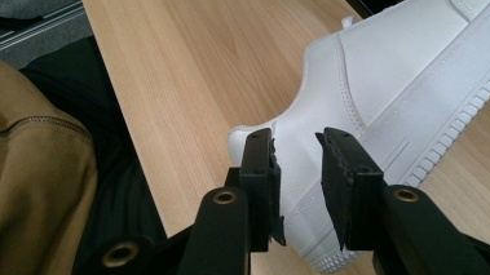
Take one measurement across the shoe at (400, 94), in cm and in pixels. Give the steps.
Actual span ≈ 9.3 cm
Edge pixels: (332, 33), (452, 142)
Span in pixels = √((452 − 332)² + (142 − 33)²) = 162 px
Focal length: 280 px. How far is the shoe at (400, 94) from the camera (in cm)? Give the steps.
Distance = focal length × actual span / span in pixels = 280 × 9.3 / 162 = 16.1 cm
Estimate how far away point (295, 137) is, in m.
0.152
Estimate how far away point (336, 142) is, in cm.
9.0
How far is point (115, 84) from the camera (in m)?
0.274
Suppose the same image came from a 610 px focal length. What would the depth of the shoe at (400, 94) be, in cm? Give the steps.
Distance = focal length × actual span / span in pixels = 610 × 9.3 / 162 = 35.0 cm
